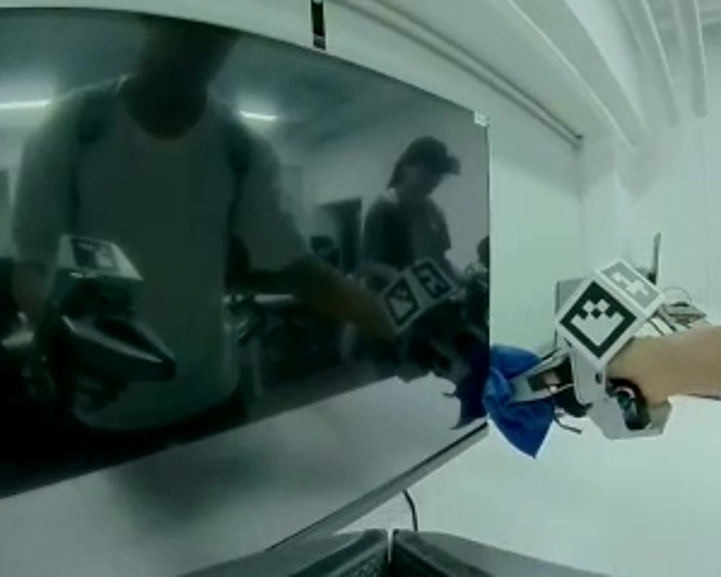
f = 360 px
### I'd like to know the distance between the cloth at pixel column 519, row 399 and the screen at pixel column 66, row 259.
The distance separating the cloth at pixel column 519, row 399 and the screen at pixel column 66, row 259 is roughly 42.2 centimetres.

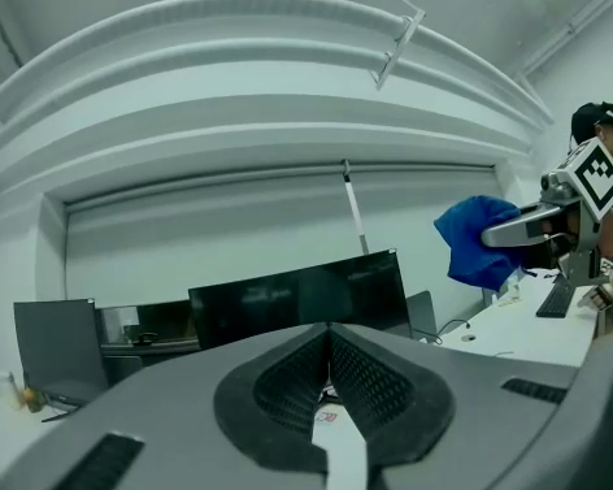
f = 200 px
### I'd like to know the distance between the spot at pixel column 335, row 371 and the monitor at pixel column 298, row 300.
The distance separating the spot at pixel column 335, row 371 and the monitor at pixel column 298, row 300 is roughly 46.6 centimetres.

